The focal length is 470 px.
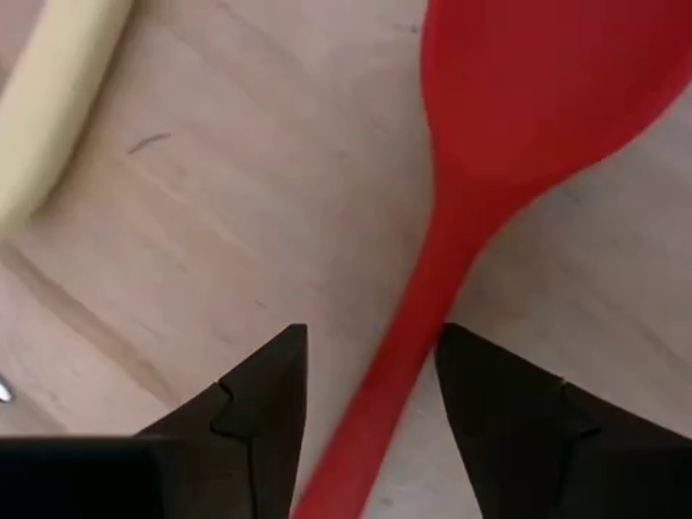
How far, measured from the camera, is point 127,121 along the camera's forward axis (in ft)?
0.34

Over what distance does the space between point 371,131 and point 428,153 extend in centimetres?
1.2

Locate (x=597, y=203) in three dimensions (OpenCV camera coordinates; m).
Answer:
(0.045, -0.010, 0.085)

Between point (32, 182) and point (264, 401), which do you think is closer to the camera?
point (264, 401)

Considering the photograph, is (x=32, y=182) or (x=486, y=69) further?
(x=32, y=182)

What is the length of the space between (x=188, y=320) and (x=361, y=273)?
0.153ft

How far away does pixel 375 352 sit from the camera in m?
0.10

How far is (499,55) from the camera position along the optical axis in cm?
7.4

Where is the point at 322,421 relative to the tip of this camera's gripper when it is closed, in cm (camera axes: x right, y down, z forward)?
(-1.2, 2.0, 0.3)

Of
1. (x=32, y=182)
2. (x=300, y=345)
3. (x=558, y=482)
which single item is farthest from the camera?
(x=32, y=182)

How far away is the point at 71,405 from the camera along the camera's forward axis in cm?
13.3

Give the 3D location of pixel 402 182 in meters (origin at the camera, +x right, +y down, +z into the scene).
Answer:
(0.011, -0.015, 0.092)

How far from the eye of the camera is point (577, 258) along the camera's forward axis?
88mm

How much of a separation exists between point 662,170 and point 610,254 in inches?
0.64

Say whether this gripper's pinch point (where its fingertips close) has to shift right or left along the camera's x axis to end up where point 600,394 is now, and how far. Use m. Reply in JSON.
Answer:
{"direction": "right", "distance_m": 0.045}

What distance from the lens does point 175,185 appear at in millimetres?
104

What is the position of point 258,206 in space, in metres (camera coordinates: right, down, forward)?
(-0.019, -0.011, 0.101)

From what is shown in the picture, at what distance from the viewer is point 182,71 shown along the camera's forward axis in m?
0.10

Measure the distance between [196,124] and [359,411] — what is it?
7.3 cm

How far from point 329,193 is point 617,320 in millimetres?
61

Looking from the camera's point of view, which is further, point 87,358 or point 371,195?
point 87,358

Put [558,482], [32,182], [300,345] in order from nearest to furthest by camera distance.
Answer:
[558,482] < [300,345] < [32,182]

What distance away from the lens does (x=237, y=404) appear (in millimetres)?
66

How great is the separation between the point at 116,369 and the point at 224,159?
0.223 ft

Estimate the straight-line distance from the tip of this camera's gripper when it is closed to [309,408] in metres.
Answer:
0.02

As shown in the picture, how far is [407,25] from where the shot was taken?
0.276 ft

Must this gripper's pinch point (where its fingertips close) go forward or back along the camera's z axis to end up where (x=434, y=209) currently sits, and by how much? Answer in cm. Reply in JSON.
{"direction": "back", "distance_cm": 2.0}
